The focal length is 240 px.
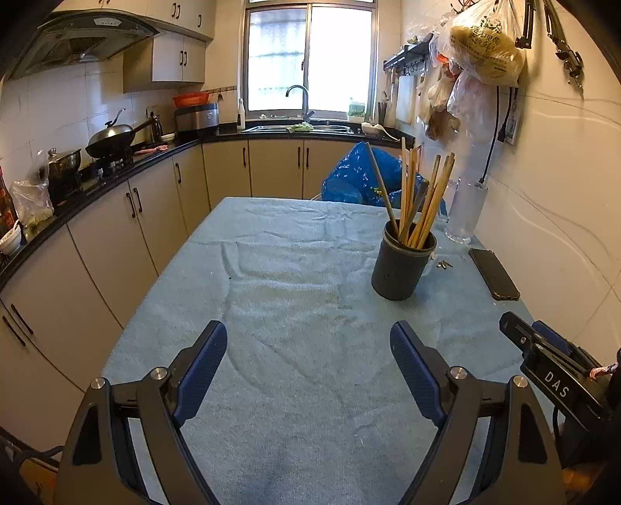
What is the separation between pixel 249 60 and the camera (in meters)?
1.534

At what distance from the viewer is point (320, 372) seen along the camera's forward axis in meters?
0.254

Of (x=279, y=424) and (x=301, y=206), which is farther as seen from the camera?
(x=301, y=206)

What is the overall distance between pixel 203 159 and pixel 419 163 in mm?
1428

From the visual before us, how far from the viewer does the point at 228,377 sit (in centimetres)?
23.8

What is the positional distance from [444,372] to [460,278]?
1.342 feet

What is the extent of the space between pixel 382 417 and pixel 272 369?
13.6cm

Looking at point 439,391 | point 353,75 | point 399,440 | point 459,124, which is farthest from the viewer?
point 353,75

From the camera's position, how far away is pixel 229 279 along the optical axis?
0.369 meters

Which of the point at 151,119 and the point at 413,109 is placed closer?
the point at 151,119

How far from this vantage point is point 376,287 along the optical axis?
36.5 centimetres

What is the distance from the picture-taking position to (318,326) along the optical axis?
30.9 centimetres

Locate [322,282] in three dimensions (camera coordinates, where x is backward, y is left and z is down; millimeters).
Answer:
(-377, -21, 37)

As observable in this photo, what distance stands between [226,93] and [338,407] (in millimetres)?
2240

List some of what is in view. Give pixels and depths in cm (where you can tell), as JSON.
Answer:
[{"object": "dark grey utensil holder", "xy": [400, 266], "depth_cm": 31.4}, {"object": "clear glass jug", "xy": [464, 212]}, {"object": "black phone", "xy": [494, 274], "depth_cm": 39.7}, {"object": "table", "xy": [291, 295], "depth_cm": 35.1}]

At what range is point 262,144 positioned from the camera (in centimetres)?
140.2

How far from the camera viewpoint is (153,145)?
4.105ft

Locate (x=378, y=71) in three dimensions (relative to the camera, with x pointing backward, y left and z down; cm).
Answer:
(-142.2, -55.8, -150.7)
